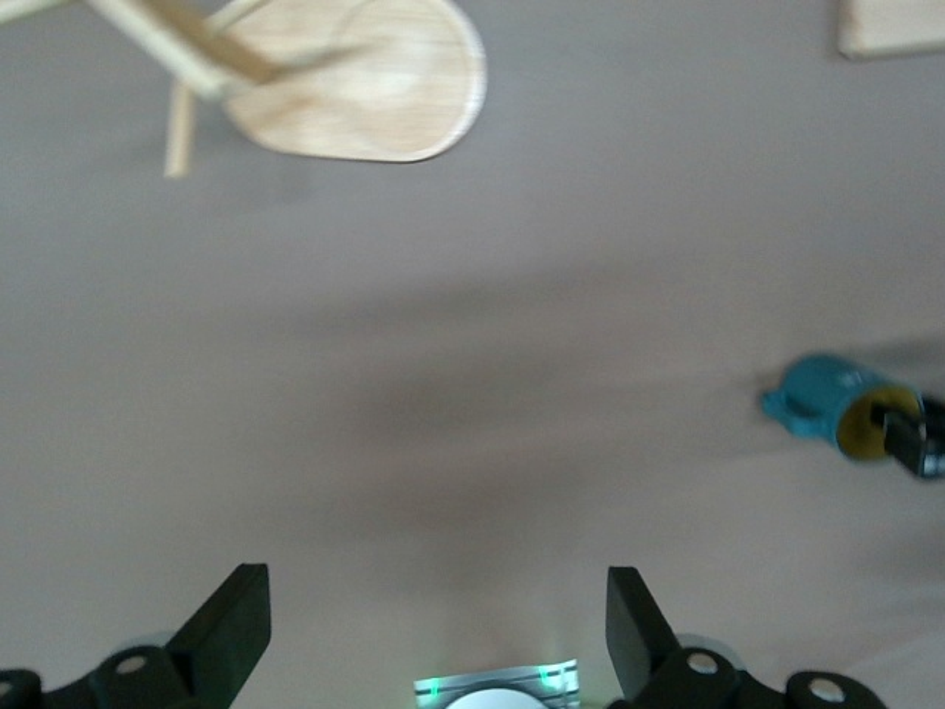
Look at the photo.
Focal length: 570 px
How much more forward travel do the fingers need to be level with the light wooden board @ column 386, row 84?
Answer:
Only counting the approach direction, the light wooden board @ column 386, row 84 is forward of the fingertip plane by 33.4 centimetres.
From the jaws, how far left or right is the light wooden board @ column 386, row 84?
Answer:
The lateral move that lines the hand up with the light wooden board @ column 386, row 84 is 6.6 centimetres to the left.
For the hand to aim right at the light wooden board @ column 386, row 84, up or down according to its camera?
Answer:
Per the wrist feed, pointing the jaws at the light wooden board @ column 386, row 84 needs a move up.
